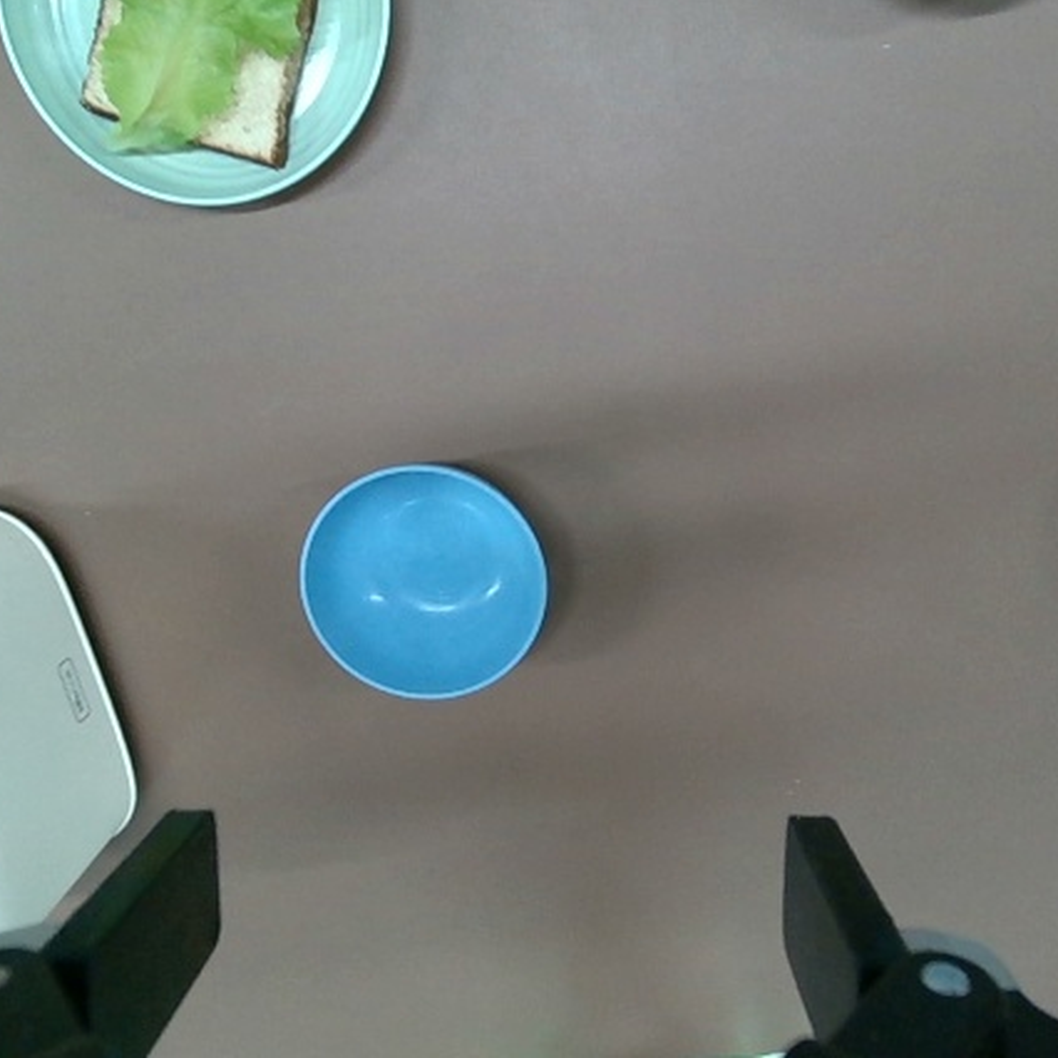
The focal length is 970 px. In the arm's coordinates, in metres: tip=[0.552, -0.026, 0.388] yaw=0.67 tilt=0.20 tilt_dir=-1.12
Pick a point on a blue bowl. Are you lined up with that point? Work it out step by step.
Blue bowl: pixel (423, 574)
Spot straight below the gripper: (579, 384)
Gap right in the picture ≈ -0.093 m
Gap up in the picture ≈ -0.110 m
Picture right, in the arm's axes = (cos(yaw), sin(yaw)) = (cos(0.67), sin(0.67)) = (0.784, 0.621)
Picture up, in the arm's axes = (-sin(yaw), cos(yaw)) = (-0.621, 0.784)
Move = gap right · picture right + gap up · picture up = -0.093 · (0.784, 0.621) + (-0.110) · (-0.621, 0.784) = (-0.005, -0.144) m
New position = tip + move = (0.552, -0.026) + (-0.005, -0.144) = (0.547, -0.170) m
Length of the move = √((-0.005)² + (-0.144)²) = 0.144 m
Lined up (within 0.02 m)? 0.144 ≥ 0.02, so no
